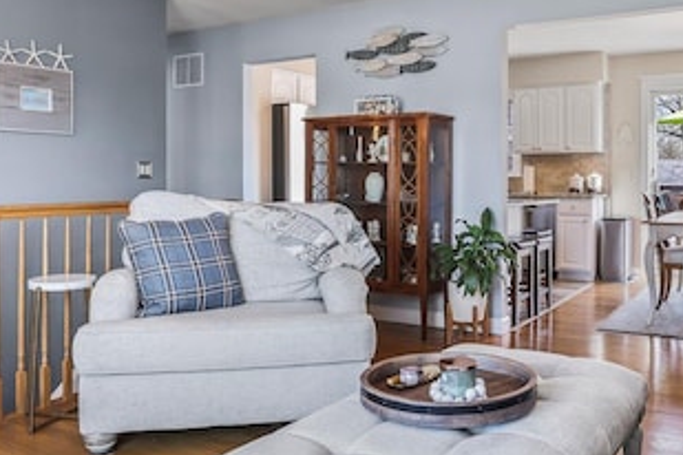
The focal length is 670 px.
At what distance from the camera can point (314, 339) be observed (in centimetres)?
273

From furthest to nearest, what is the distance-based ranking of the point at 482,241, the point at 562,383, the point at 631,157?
the point at 631,157 > the point at 482,241 > the point at 562,383

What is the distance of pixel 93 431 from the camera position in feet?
9.00

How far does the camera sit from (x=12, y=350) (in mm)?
4317

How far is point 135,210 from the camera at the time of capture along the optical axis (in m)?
3.31

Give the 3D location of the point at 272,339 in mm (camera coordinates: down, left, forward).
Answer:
(424, 246, 2710)

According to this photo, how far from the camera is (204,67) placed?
6021mm

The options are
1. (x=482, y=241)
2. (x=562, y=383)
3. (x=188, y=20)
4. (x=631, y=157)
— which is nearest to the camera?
(x=562, y=383)

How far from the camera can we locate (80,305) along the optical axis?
4.58 m

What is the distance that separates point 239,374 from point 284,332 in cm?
23

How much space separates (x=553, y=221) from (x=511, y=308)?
2159 millimetres

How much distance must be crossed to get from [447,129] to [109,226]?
7.28ft

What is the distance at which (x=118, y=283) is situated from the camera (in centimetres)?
289

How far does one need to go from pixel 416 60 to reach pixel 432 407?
349 centimetres

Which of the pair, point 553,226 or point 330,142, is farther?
point 553,226

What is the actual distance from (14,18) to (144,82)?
0.95 m

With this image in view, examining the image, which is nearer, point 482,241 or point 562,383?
point 562,383

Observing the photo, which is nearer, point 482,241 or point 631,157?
point 482,241

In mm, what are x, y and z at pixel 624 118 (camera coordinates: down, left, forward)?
(-1156, -3010, 6721)

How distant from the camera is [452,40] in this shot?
456cm

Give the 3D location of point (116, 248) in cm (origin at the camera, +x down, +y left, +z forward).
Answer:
(11, 138, 448)

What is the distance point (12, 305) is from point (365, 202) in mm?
2242

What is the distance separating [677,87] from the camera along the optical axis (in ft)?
20.9
